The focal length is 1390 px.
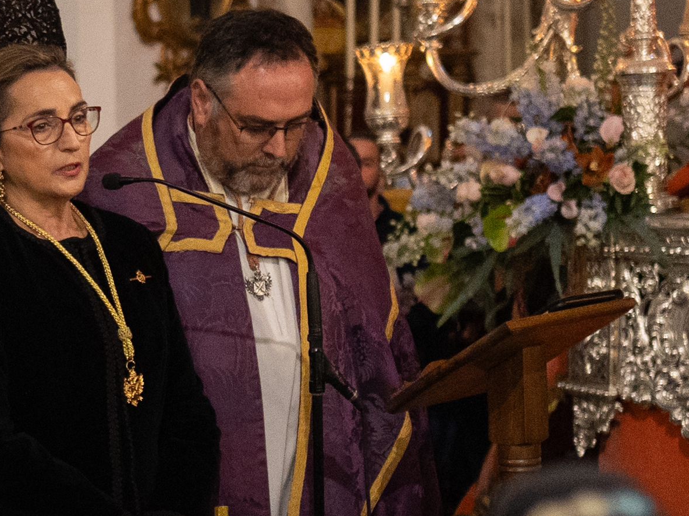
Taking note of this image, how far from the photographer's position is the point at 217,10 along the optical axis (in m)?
7.36

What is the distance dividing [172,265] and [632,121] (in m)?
1.67

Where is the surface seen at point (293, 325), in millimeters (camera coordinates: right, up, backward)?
(-122, -162, -3317)

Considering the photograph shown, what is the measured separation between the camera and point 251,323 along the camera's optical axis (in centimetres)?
327

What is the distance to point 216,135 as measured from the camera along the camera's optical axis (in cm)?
329

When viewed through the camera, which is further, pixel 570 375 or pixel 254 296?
pixel 570 375

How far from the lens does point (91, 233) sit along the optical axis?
288 centimetres

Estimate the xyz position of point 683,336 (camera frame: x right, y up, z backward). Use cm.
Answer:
(99, -23, -405)

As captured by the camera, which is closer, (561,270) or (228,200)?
(228,200)

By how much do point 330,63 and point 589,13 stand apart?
1.90 metres

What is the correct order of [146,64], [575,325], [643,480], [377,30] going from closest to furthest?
[575,325]
[643,480]
[146,64]
[377,30]

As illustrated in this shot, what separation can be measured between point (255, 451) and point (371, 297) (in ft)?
1.64

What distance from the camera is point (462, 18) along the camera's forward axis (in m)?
5.20

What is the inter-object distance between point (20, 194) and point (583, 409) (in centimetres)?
214

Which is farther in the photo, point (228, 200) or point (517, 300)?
point (517, 300)

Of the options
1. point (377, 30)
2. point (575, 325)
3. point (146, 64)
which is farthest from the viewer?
point (377, 30)

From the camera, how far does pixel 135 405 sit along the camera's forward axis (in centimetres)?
279

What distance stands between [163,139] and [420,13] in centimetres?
184

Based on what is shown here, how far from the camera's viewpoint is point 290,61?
3229 mm

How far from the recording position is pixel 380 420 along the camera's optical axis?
340 centimetres

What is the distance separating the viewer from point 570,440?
4575 millimetres

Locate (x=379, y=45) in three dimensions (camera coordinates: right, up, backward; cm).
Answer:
(15, 91, -593)

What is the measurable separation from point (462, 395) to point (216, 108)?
34.8 inches
